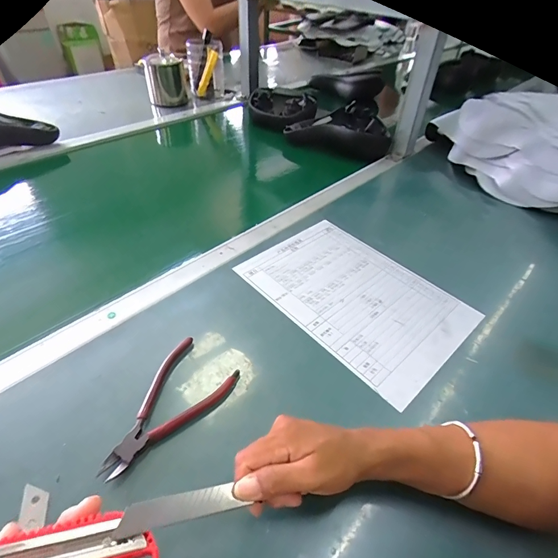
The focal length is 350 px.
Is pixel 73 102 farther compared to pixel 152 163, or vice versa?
pixel 152 163

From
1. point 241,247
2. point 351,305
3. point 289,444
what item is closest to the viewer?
point 289,444

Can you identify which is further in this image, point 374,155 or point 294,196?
point 294,196

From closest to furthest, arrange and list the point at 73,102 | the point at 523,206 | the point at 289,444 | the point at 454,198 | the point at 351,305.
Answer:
the point at 289,444, the point at 351,305, the point at 523,206, the point at 454,198, the point at 73,102

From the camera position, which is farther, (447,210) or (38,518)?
(447,210)

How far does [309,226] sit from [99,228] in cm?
93.7

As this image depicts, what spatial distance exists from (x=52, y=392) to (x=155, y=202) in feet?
3.355

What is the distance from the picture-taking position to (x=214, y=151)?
1239 millimetres

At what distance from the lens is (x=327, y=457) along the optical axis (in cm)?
26.4

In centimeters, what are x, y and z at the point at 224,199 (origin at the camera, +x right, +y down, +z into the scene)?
(-21.0, -30.6, 135.1)

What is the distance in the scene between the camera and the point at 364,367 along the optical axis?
1.355 feet

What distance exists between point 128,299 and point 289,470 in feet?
1.049

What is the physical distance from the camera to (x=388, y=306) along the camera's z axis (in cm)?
48.6

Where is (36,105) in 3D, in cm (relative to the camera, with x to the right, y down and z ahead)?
(-71.7, -51.2, 103.8)

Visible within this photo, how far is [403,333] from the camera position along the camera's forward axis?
0.456 metres

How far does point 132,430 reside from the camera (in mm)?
333

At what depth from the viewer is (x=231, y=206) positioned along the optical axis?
1.365 metres

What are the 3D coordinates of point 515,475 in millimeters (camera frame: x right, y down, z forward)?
(188, 157, 280)

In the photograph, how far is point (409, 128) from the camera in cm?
77.9

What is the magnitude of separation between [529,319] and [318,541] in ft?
1.366

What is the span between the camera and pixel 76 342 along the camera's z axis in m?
0.416

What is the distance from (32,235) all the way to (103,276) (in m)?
0.785

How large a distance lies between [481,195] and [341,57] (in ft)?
3.570
